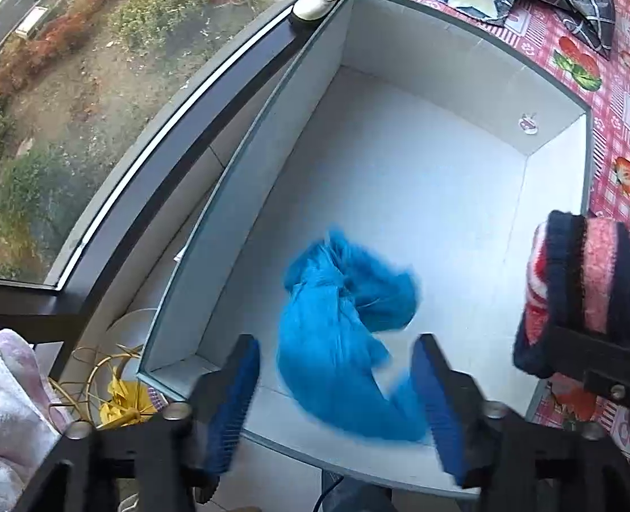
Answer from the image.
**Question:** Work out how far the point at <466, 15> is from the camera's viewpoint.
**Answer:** 30.6 centimeters

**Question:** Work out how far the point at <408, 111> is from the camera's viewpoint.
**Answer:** 28.1 centimeters

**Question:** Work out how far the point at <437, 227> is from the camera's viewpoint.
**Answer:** 26.8 centimeters

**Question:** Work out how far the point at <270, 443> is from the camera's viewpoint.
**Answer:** 15.0 centimeters

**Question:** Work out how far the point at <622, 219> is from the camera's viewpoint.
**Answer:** 27.6 centimeters

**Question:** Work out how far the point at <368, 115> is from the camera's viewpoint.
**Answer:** 27.9 centimeters

